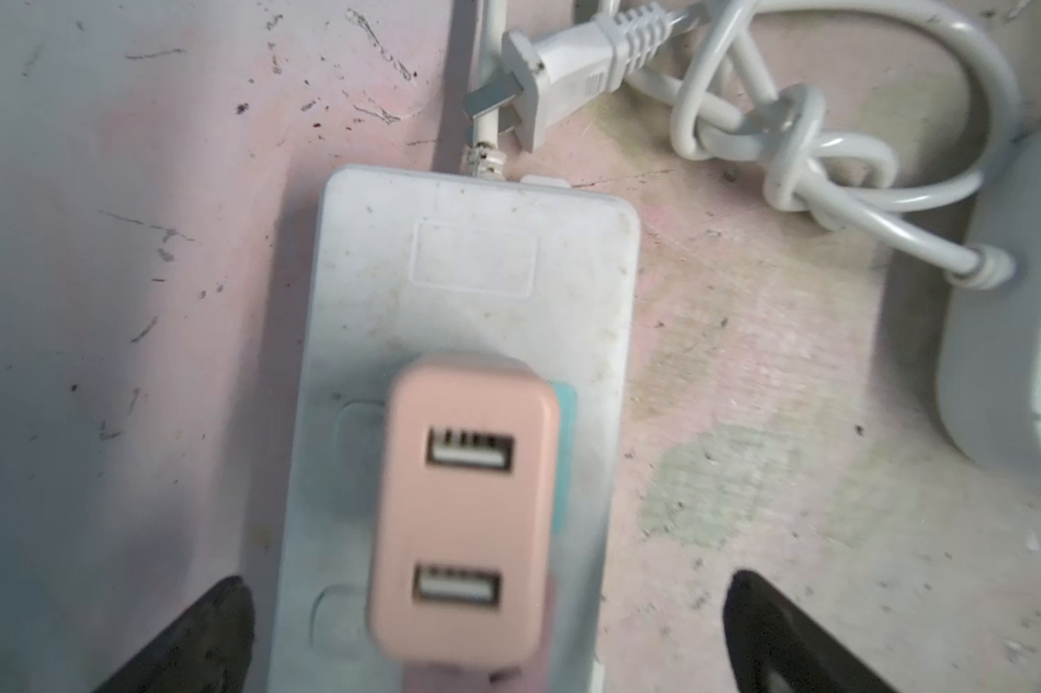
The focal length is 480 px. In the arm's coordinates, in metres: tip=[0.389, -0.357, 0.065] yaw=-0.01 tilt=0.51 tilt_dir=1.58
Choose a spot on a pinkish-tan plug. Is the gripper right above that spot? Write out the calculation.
Pinkish-tan plug: at (461, 517)
Going straight down, the gripper lands at: (487, 580)
Error right in the picture: about -0.003 m
Error up in the picture: about 0.020 m
Picture right, in the arm's axes = (cos(yaw), sin(yaw)) = (cos(-0.01), sin(-0.01)) = (1.000, -0.010)
Picture up, in the arm's axes = (-sin(yaw), cos(yaw)) = (0.010, 1.000)
Move = error right * picture right + error up * picture up = -0.003 * (1.000, -0.010) + 0.020 * (0.010, 1.000) = (-0.003, 0.020) m
Goal = tip + move = (0.389, -0.357) + (-0.003, 0.020) = (0.386, -0.337) m
Length of the move = sqrt((-0.003)^2 + 0.020^2) = 0.02022 m
Lined up (within 0.02 m)? 0.02022 >= 0.02, so no
